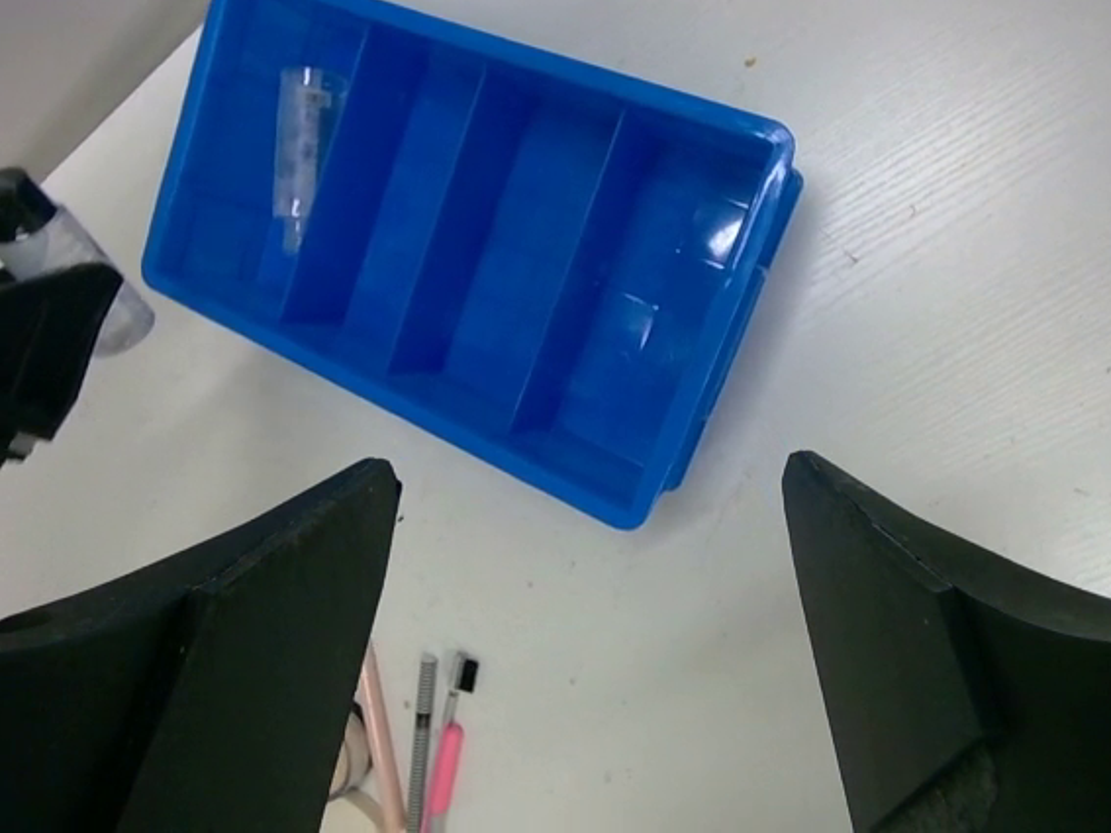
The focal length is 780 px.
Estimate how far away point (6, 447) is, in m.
0.31
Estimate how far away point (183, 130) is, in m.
0.45
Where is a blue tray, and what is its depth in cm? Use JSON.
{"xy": [543, 234], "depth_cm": 45.8}
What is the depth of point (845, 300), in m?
0.41
